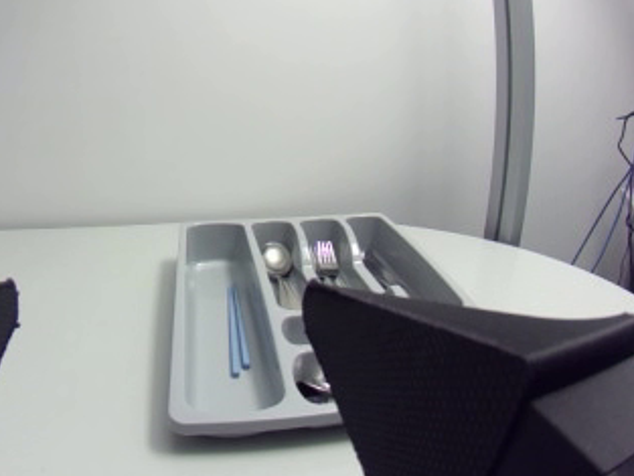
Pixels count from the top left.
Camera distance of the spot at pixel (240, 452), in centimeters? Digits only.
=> 30.3
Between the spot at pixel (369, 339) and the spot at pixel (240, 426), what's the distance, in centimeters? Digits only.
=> 23.4
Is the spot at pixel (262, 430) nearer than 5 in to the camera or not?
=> No.
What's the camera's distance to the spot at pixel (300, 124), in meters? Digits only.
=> 0.810
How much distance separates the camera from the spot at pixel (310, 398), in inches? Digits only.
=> 13.5
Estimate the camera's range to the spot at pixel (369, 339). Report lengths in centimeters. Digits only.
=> 9.4
